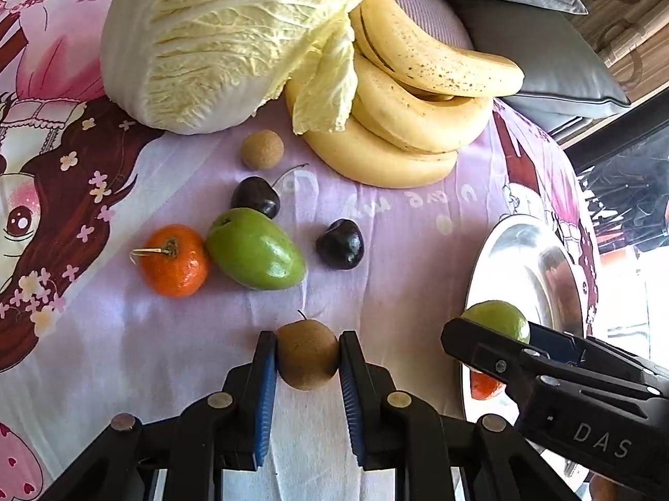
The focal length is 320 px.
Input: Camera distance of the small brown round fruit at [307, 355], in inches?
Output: 4.2 in
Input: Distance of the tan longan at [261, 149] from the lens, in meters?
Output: 0.175 m
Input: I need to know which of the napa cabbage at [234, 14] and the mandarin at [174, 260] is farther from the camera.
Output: the mandarin
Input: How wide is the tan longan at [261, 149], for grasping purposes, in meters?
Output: 0.027 m
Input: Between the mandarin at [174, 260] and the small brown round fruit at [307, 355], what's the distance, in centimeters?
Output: 7.8 cm
